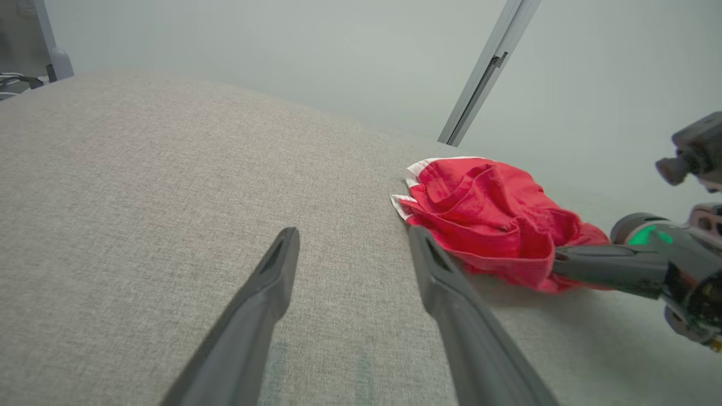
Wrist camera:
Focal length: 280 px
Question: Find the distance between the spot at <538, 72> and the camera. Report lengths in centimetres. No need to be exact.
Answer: That's 63 cm.

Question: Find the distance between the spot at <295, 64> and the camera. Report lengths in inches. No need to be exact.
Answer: 25 in from the camera.

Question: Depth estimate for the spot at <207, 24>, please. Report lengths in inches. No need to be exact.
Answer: 23 in from the camera.

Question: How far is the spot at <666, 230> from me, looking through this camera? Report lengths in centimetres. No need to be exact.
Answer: Depth: 18 cm.

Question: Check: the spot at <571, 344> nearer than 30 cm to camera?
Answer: Yes.

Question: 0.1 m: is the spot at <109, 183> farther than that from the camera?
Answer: Yes.

